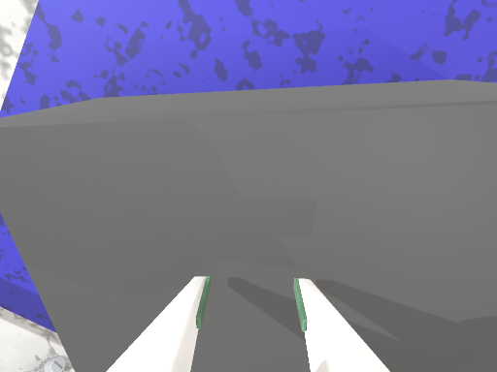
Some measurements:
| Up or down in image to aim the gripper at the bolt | Down. |
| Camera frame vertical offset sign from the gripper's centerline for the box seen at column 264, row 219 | Up. |
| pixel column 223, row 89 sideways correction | 0.018 meters to the left. |
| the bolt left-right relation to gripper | Left. |
